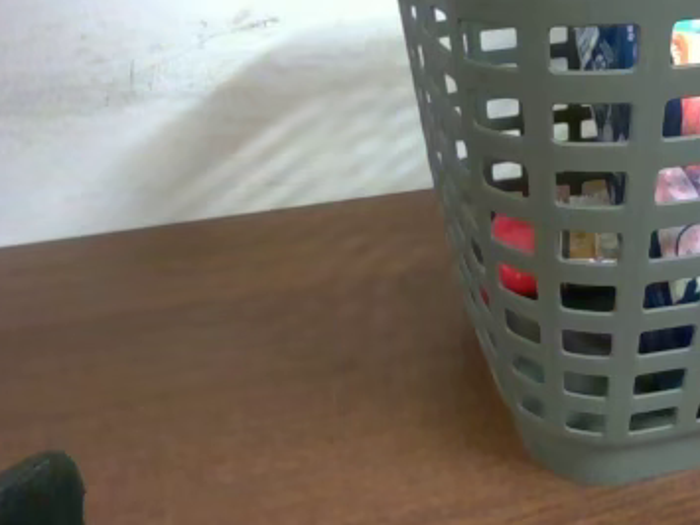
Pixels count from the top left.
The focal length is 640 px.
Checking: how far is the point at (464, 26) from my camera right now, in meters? Looks like 0.190 meters.
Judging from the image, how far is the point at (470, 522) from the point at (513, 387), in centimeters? About 6.6 centimeters apart.
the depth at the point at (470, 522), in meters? The point at (470, 522) sits about 0.290 meters away.
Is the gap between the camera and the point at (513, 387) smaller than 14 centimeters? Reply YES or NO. NO
